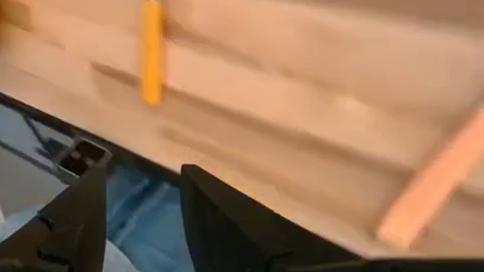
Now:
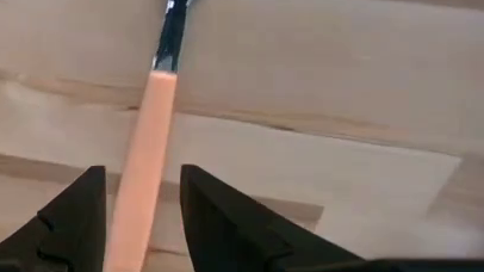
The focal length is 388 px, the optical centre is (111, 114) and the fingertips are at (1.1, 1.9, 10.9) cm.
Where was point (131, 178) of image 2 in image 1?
[426, 179]
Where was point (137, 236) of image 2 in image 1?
[413, 218]
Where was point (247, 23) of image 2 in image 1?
out of view
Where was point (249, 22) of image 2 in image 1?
out of view
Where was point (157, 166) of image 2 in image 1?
[454, 174]
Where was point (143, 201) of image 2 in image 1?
[429, 194]
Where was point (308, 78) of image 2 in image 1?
out of view
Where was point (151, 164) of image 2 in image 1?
[448, 170]
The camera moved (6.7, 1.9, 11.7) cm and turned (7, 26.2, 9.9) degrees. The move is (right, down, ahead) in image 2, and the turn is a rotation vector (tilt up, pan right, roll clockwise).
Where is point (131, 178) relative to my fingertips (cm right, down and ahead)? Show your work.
Same point in image 1: (426, 179)
Lens distortion: small
Corrected for the turn = (426, 179) rotated by (-7, -26.2, -9.9) degrees = (211, 179)
Shift in x = 211 - 131 = 80 px
Pixels from centre = 211 - 111 = 100 px
Depth = (focal length * move right - pixels from centre * move ahead) / shift = (388 * 6.7 - 100 * 11.7) / 80 = (2599.6 - 1170) / 80 = 1429.6 / 80 = 17.9 cm
Right of the camera = (x - centre x) * depth / focal length = (131 - 111) * 17.9 / 388 = 0.9 cm
Down from the camera = (y - centre y) * depth / focal length = (178 - 114) * 17.9 / 388 = 3.0 cm
From the fingertips = (right, down, depth) - fingertips = (0.9, 3.0, 17.9) - (1.1, 1.9, 10.9) = (-0.2, 1.1, 7.0) cm
Between the fingers? no
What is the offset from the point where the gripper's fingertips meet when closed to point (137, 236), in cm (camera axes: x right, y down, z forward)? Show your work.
Same point in image 1: (413, 218)
Lens distortion: small
Corrected for the turn = (413, 218) rotated by (-7, -26.2, -9.9) degrees = (210, 213)
Shift in x = 210 - 137 = 73 px
Pixels from centre = 210 - 111 = 99 px
Depth = (focal length * move right - pixels from centre * move ahead) / shift = (388 * 6.7 - 99 * 11.7) / 73 = (2599.6 - 1158.3) / 73 = 1441.3 / 73 = 19.7 cm
Right of the camera = (x - centre x) * depth / focal length = (137 - 111) * 19.7 / 388 = 1.3 cm
Down from the camera = (y - centre y) * depth / focal length = (236 - 114) * 19.7 / 388 = 6.2 cm
From the fingertips = (right, down, depth) - fingertips = (1.3, 6.2, 19.7) - (1.1, 1.9, 10.9) = (0.2, 4.3, 8.8) cm
Between the fingers? no
